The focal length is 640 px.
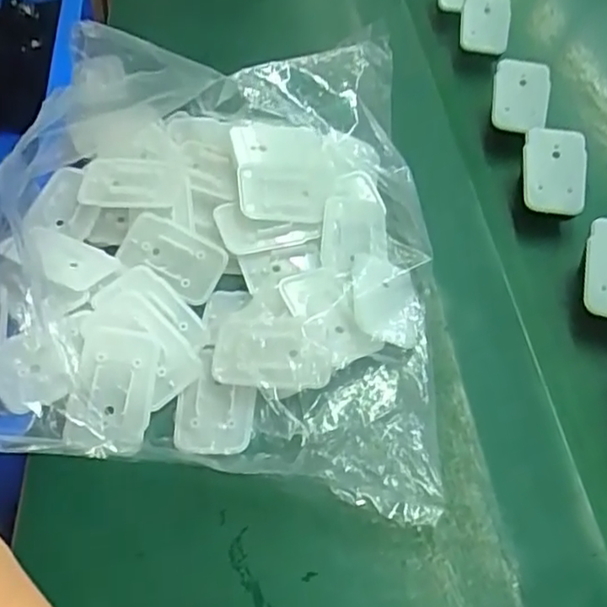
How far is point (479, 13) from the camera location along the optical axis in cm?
54.9

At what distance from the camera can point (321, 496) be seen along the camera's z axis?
313 millimetres

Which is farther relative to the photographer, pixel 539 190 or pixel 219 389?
pixel 539 190

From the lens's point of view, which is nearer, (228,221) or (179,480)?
(179,480)

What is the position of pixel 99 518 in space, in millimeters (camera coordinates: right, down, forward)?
(-106, 112, 325)

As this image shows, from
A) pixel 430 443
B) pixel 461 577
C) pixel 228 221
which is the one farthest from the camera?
pixel 228 221

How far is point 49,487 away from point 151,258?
0.499ft

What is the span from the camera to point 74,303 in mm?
378

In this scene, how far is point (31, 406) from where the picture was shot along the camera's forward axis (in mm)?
330

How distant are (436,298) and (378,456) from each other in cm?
13.1

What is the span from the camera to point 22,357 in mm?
349

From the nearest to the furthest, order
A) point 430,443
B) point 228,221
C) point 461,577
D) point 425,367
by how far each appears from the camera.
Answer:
point 461,577, point 430,443, point 425,367, point 228,221

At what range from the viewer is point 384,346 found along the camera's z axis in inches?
14.53

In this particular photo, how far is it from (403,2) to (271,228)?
32.1cm

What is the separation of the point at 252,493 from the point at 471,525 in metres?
0.11

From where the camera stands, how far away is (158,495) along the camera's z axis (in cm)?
32.6

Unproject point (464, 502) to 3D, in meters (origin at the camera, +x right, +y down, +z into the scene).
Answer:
(0.083, 0.103, 0.325)

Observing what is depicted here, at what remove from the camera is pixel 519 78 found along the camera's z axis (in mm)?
489

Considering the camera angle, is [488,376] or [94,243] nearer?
[488,376]

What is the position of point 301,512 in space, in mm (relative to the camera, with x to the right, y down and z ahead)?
(-1, 105, 315)

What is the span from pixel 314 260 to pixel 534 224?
16.4 cm

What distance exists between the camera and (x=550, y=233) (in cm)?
45.4

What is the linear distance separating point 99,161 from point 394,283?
0.721 ft
